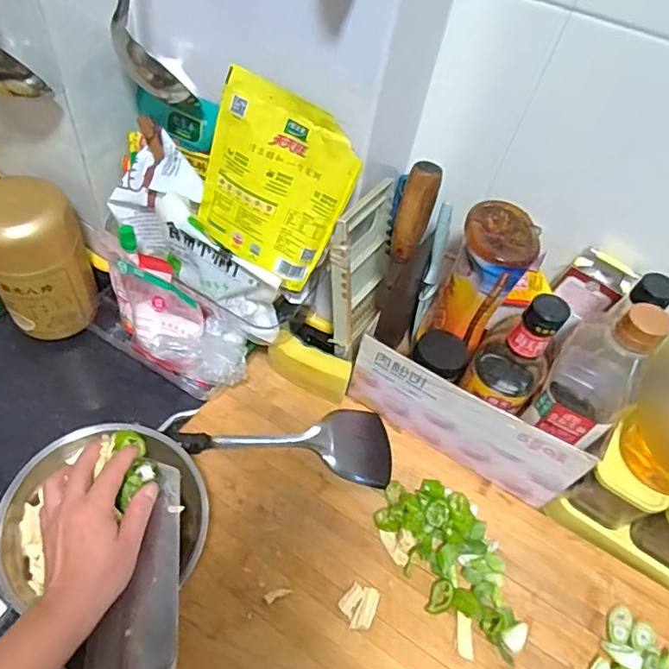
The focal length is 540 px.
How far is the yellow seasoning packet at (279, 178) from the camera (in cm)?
51.0
